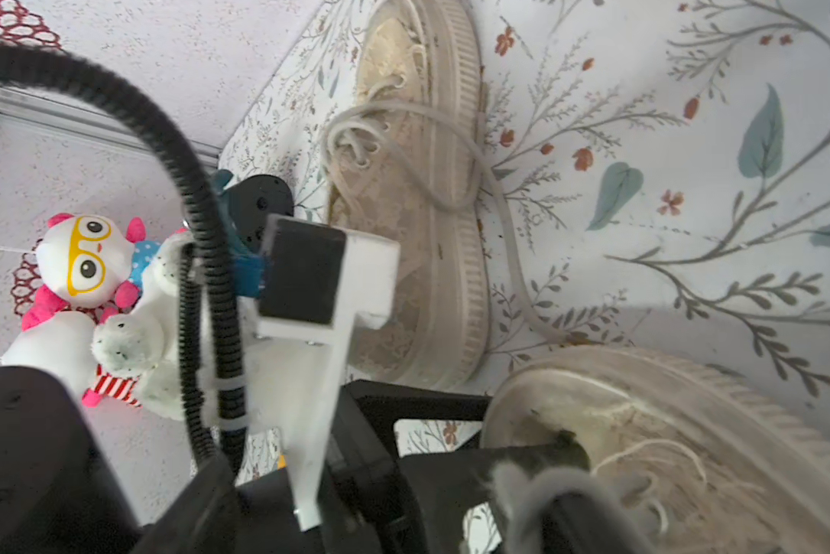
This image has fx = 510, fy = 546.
lateral gap from the jaws to the beige sneaker at (400,167) (m; use signs: + is right): 0.008
the beige sneaker at (400,167) forward separation from the jaw tips along the approach axis (m): 0.199
